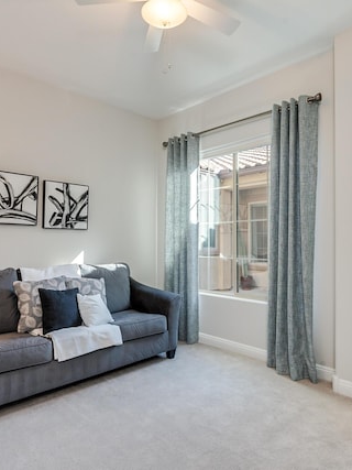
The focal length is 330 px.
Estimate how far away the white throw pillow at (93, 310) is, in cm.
296.9
